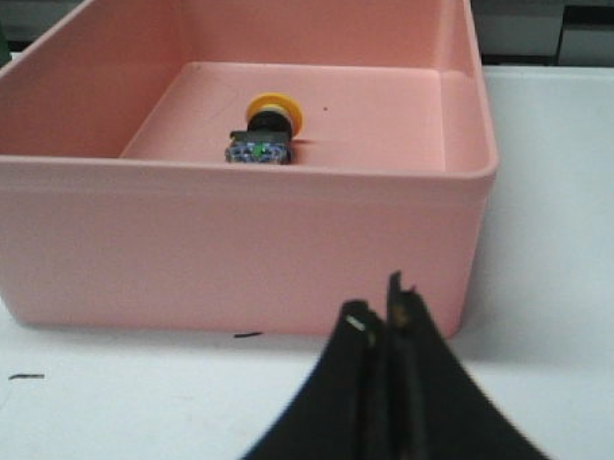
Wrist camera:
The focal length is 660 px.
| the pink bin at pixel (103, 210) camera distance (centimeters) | 28 |
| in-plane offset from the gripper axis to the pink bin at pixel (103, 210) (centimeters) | 12 to the left, 4 down |
